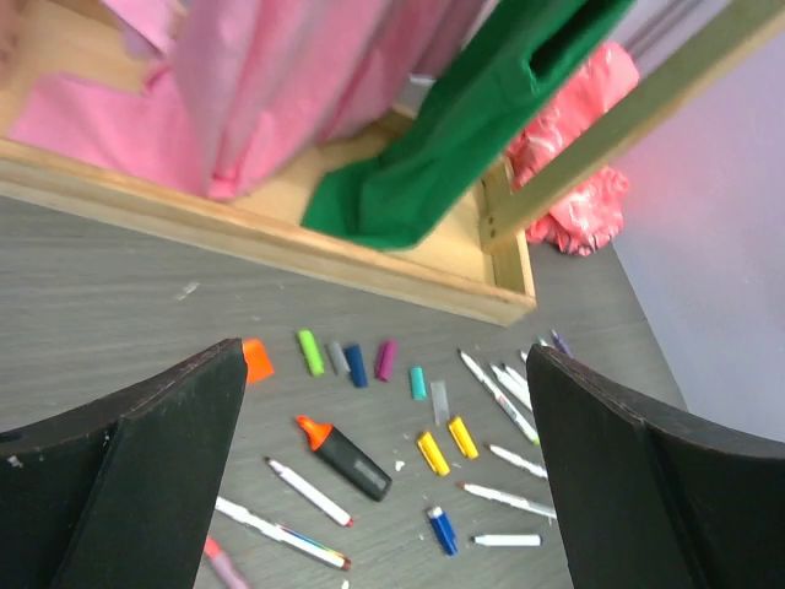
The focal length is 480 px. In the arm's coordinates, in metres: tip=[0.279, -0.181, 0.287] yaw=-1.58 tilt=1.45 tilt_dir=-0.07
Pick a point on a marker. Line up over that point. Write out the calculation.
Marker: pixel (298, 484)
Where the gripper would land: (204, 486)
Offset right in the image ≈ 0.070 m
Offset up in the image ≈ 0.008 m
Image right, in the arm's axes = (cos(yaw), sin(yaw)) = (cos(-1.58), sin(-1.58)) = (-0.009, -1.000)
Image up, in the arm's axes = (-sin(yaw), cos(yaw)) = (1.000, -0.009)
Move = offset right * image right + offset up * image up = 0.070 * (-0.009, -1.000) + 0.008 * (1.000, -0.009) = (0.007, -0.070) m
Goal = tip + move = (0.279, -0.181) + (0.007, -0.070) = (0.286, -0.251) m
Distance to move = sqrt(0.007^2 + (-0.070)^2) = 0.070 m
Lined up to begin with (within 0.02 m)? 0.070 >= 0.02, so no
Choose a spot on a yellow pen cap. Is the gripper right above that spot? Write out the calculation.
Yellow pen cap: pixel (426, 442)
Where the gripper would land: (204, 486)
Offset right in the image ≈ 0.188 m
Offset up in the image ≈ 0.056 m
Image right, in the arm's axes = (cos(yaw), sin(yaw)) = (cos(-1.58), sin(-1.58)) = (-0.009, -1.000)
Image up, in the arm's axes = (-sin(yaw), cos(yaw)) = (1.000, -0.009)
Move = offset right * image right + offset up * image up = 0.188 * (-0.009, -1.000) + 0.056 * (1.000, -0.009) = (0.054, -0.189) m
Goal = tip + move = (0.279, -0.181) + (0.054, -0.189) = (0.333, -0.370) m
Distance to move = sqrt(0.054^2 + (-0.189)^2) = 0.197 m
Lined up (within 0.02 m)? 0.197 >= 0.02, so no
